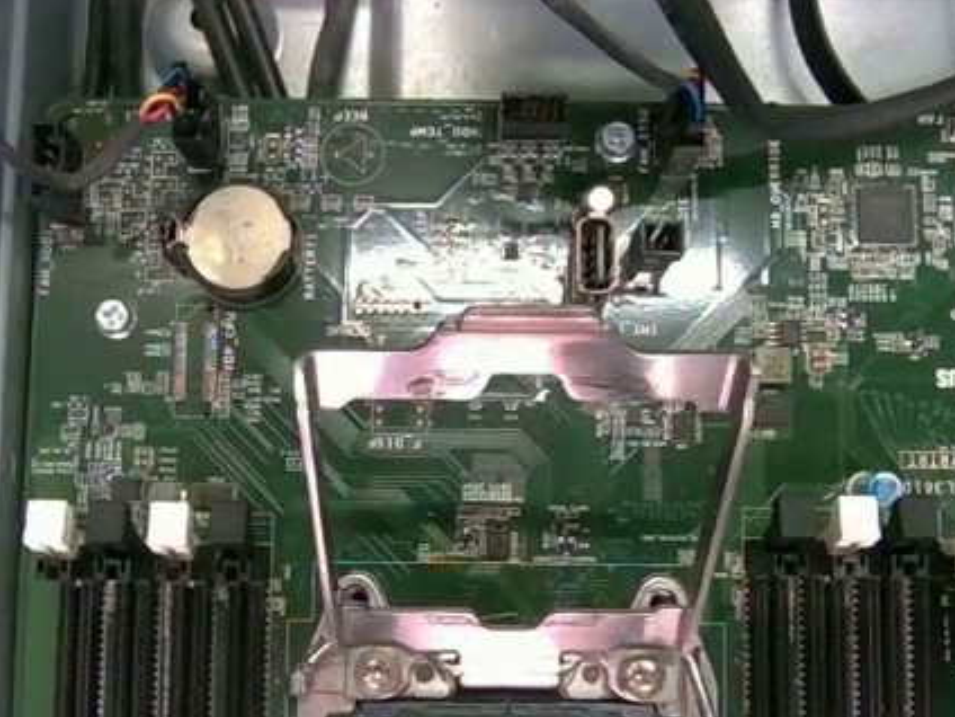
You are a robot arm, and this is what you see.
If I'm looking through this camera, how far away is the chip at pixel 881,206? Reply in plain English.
From where the picture was taken, the chip at pixel 881,206 is about 16.9 centimetres away.
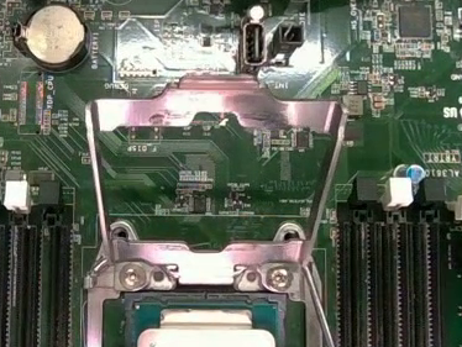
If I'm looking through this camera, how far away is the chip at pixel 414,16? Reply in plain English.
From where the picture was taken, the chip at pixel 414,16 is about 16.7 centimetres away.
